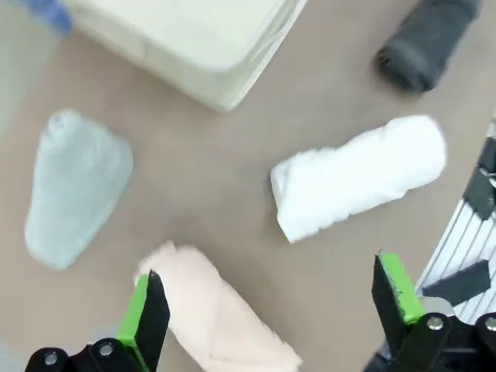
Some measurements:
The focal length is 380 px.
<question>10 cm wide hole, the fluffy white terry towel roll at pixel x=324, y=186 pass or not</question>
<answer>yes</answer>
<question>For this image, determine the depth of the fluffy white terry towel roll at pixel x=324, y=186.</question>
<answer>40.1 cm</answer>
